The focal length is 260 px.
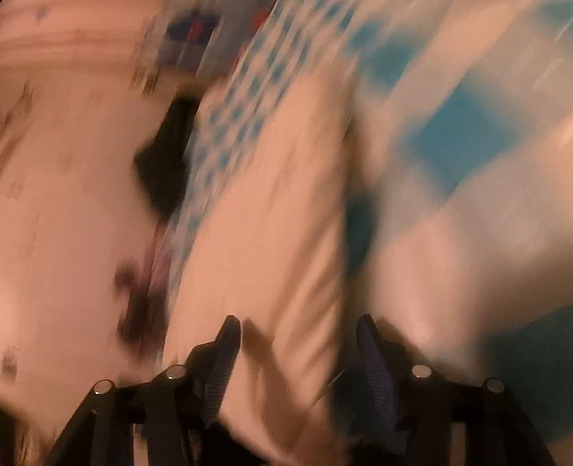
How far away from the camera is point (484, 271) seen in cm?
9.1

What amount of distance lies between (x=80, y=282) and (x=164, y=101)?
3.303 ft

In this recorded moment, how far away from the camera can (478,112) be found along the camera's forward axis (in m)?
0.10

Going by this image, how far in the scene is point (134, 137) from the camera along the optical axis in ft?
4.12

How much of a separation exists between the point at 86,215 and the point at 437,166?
1.32 meters

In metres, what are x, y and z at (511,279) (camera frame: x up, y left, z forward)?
(-0.017, -0.093, 0.078)

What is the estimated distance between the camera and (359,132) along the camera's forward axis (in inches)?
7.63

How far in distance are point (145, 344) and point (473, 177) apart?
82.6cm

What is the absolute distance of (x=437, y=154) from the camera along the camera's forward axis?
4.96 inches

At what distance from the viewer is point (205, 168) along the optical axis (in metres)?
0.88

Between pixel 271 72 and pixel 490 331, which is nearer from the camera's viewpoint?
pixel 490 331

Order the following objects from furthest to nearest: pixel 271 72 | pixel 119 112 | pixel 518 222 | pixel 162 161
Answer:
1. pixel 119 112
2. pixel 162 161
3. pixel 271 72
4. pixel 518 222

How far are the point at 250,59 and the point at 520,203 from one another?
2.870ft

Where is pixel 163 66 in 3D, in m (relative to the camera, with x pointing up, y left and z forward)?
(0.739, 0.539, 0.889)

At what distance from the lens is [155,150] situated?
103.2 centimetres

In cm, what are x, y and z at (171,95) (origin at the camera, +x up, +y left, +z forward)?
(75.5, 62.2, 118.7)

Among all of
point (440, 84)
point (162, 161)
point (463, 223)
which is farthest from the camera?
point (162, 161)

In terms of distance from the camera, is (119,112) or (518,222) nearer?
(518,222)

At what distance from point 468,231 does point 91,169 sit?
149.5 cm

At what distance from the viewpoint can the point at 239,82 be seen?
77.7 cm

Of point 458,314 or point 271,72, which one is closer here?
point 458,314

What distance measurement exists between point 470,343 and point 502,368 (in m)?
0.02

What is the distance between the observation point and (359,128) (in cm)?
19.5
